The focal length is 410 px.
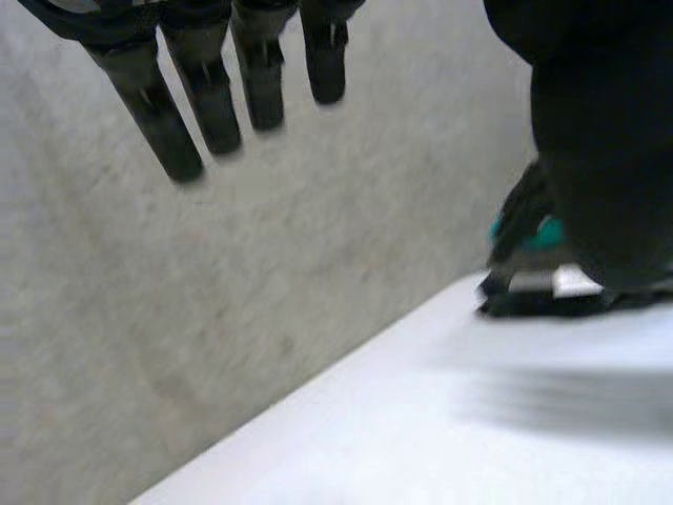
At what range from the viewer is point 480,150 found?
1.03 meters

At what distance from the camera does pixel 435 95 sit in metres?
0.98

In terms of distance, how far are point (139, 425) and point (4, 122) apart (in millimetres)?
435

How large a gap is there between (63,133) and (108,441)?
42.0cm

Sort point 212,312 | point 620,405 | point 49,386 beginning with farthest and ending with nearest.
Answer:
1. point 212,312
2. point 49,386
3. point 620,405

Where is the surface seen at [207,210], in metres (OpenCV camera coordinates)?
(-0.205, -0.071, 0.651)

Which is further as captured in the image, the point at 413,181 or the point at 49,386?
the point at 413,181

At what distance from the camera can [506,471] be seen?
0.29 metres

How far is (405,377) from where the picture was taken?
0.53m

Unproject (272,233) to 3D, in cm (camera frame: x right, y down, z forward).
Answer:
(-11.0, -3.9, 70.1)

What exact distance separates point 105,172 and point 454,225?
27.39 inches

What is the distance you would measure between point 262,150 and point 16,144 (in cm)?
34.4

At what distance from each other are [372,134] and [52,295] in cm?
62.8

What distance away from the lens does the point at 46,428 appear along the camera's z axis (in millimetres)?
501

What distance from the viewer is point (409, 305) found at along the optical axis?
0.83m

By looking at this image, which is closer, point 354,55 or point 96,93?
point 96,93

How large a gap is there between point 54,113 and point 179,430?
473 millimetres

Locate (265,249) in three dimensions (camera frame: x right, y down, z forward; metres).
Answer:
(-0.120, -0.010, 0.690)

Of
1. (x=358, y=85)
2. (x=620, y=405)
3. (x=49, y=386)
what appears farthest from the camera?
(x=358, y=85)

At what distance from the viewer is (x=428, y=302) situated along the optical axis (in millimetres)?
839

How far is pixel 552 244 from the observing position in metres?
0.47

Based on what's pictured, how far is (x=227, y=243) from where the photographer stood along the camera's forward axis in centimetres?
65.8

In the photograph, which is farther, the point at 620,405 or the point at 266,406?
the point at 266,406
